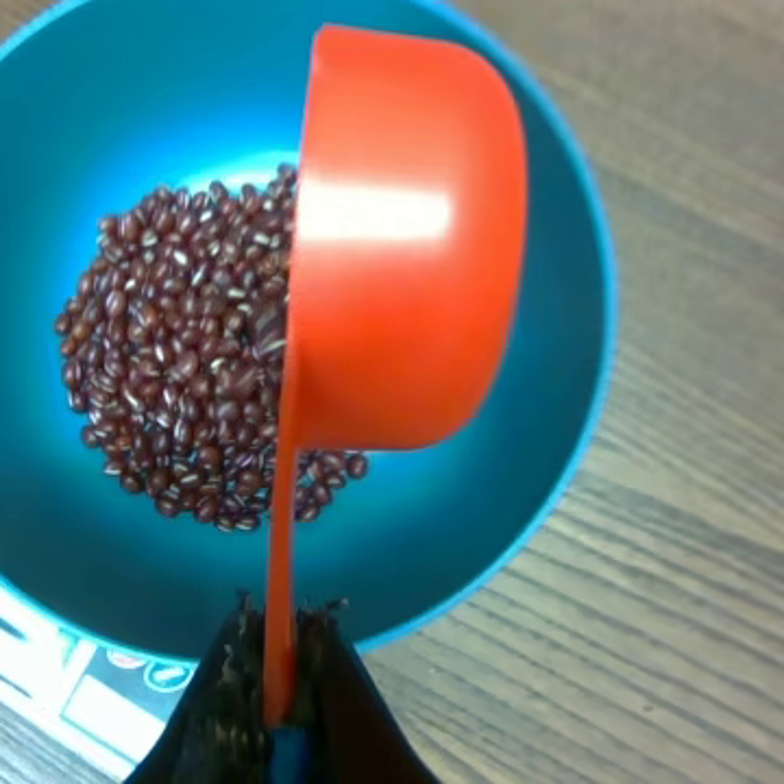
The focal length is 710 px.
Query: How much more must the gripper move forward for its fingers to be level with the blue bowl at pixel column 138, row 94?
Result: 14.0 centimetres
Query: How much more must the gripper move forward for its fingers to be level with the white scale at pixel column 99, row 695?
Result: 9.2 centimetres
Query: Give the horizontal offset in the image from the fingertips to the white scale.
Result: left by 6.5 centimetres
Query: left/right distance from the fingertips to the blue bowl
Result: left by 4.6 centimetres
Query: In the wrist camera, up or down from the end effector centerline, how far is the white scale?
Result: down by 11.2 centimetres
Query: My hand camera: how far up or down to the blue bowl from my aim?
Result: up by 6.4 centimetres
